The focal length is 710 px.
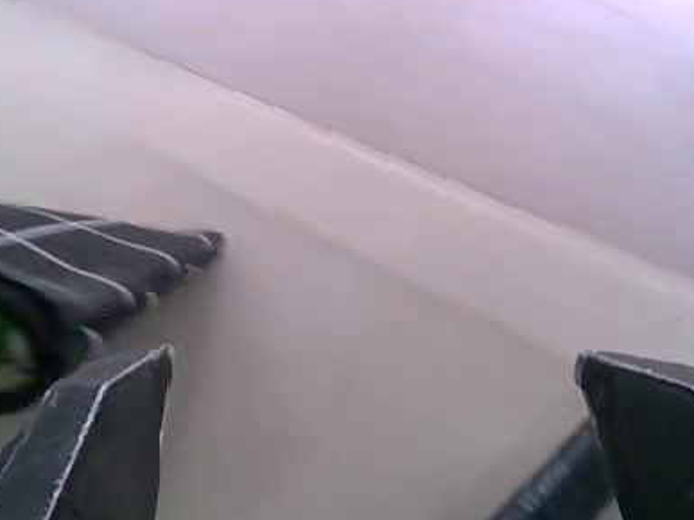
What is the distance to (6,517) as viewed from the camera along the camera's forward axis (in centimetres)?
5.8

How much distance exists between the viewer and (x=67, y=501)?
2.40 inches

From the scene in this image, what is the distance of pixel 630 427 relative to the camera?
0.088 meters

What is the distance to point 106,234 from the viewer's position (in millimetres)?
188
